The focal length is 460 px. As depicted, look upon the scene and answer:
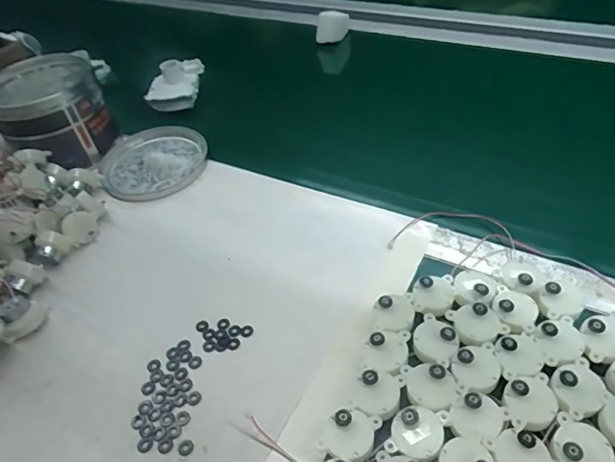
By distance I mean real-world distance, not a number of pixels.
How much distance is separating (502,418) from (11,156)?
0.530 meters

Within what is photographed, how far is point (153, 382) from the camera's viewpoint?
0.362 meters

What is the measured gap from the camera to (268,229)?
46.7 centimetres

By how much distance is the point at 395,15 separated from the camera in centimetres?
79.8

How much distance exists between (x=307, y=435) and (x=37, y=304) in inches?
10.97

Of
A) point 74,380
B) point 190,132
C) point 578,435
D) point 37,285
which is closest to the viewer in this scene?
point 578,435

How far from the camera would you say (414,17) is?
0.791 m

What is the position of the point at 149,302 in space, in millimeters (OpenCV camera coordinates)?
(-143, 65, 420)

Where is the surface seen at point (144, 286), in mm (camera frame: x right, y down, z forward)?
(-153, 52, 436)

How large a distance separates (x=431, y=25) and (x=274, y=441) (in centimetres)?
72.0

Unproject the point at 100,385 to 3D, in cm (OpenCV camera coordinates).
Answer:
(-16.3, 12.2, 36.4)

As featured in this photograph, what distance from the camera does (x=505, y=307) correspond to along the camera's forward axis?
34.5 centimetres

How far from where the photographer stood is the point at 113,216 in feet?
1.677

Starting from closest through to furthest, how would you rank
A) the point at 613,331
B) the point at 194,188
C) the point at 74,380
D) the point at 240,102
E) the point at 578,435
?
the point at 578,435 < the point at 613,331 < the point at 74,380 < the point at 194,188 < the point at 240,102

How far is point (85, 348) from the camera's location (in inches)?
15.41

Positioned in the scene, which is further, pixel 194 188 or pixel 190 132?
pixel 190 132

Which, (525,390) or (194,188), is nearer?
(525,390)

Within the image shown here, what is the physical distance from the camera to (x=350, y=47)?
792 millimetres

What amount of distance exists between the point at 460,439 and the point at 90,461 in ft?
0.821

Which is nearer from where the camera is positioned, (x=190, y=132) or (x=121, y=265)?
(x=121, y=265)

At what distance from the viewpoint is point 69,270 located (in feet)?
1.515

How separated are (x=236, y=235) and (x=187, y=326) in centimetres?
11.0

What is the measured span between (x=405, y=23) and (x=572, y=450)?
713 millimetres
